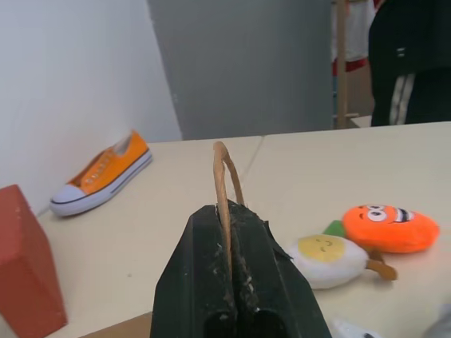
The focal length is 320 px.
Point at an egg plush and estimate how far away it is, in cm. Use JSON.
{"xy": [329, 260], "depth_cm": 31.2}
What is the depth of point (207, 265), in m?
0.063
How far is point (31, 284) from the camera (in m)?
0.344
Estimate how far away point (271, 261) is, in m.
0.065
